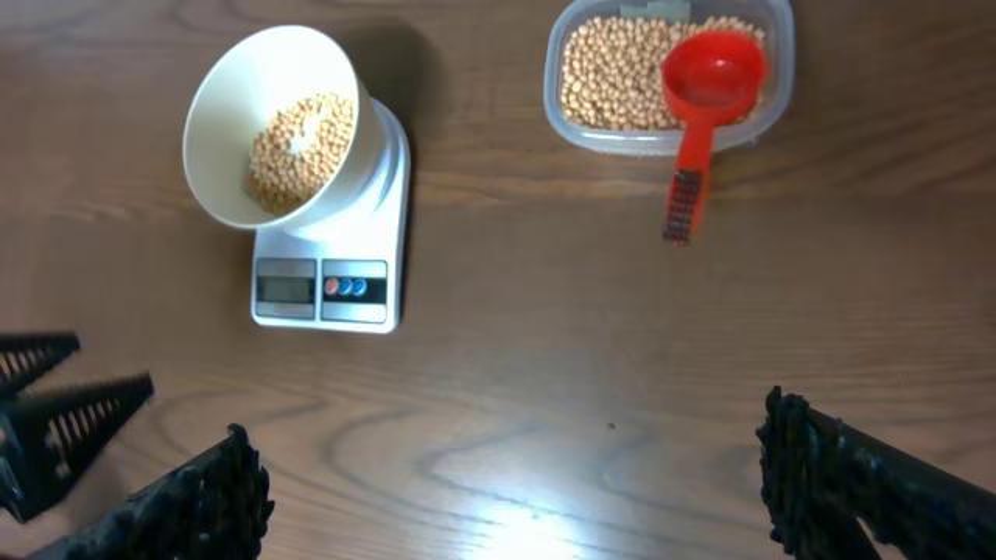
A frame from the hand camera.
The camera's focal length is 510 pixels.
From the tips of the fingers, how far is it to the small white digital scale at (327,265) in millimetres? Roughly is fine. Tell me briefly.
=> roughly 391 millimeters
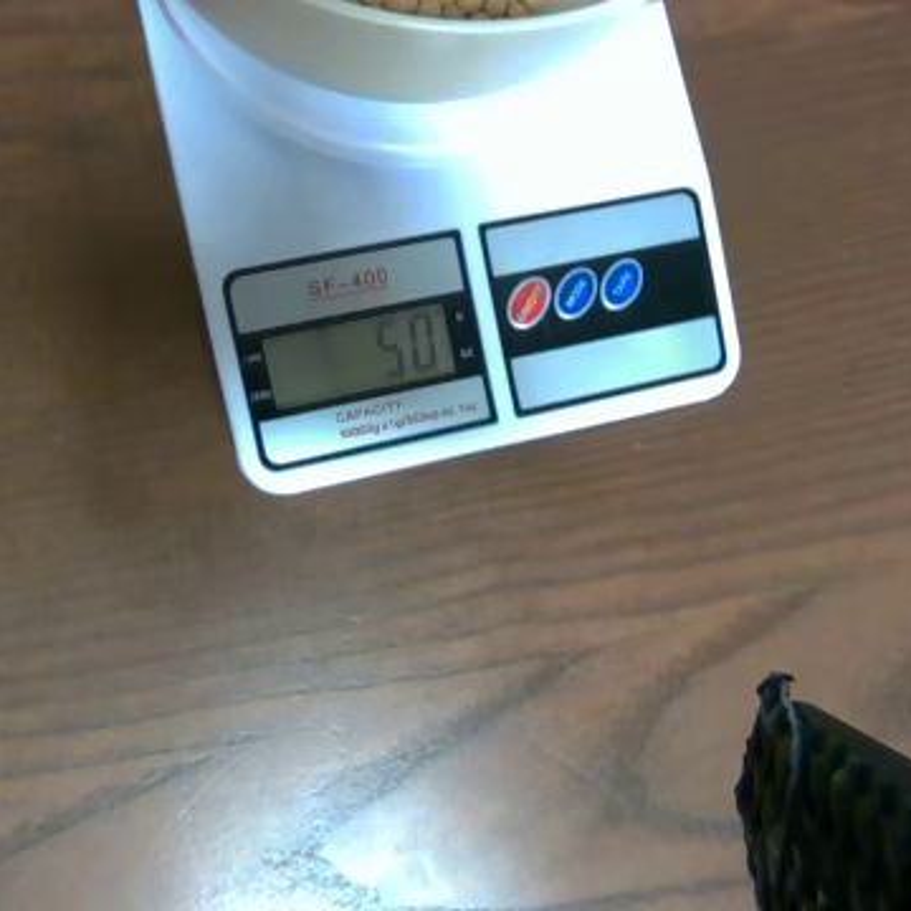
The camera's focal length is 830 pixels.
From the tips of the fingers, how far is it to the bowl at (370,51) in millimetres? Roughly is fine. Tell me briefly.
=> roughly 130 millimeters
